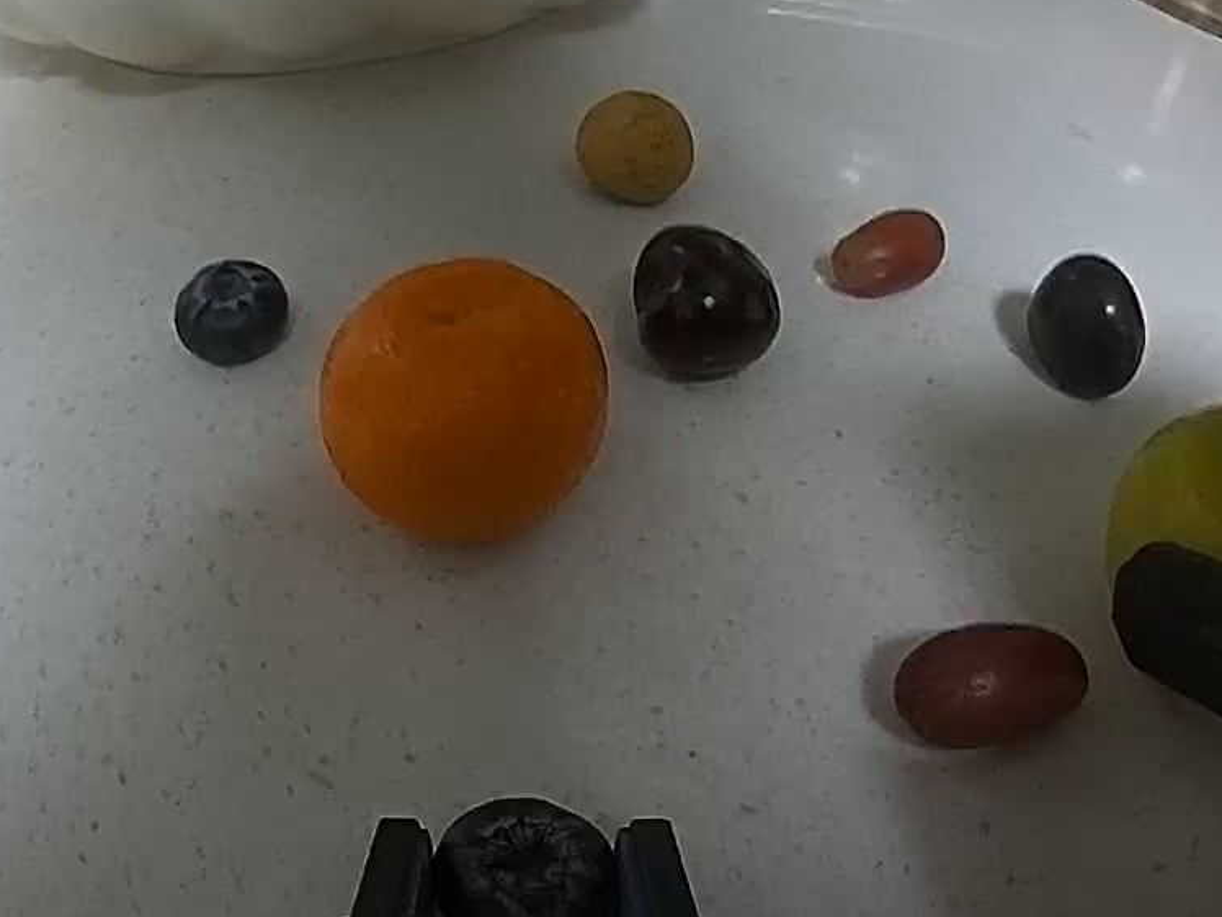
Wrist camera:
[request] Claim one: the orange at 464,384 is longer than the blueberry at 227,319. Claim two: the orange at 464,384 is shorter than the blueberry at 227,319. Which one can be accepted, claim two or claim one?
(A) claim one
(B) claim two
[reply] (A)
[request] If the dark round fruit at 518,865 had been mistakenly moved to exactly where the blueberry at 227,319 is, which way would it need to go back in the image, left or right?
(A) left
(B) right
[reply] (B)
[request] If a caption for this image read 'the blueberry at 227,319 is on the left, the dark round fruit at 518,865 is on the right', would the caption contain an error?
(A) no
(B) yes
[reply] (A)
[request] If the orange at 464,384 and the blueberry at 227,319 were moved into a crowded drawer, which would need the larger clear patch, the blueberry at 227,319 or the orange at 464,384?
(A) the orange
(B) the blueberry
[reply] (A)
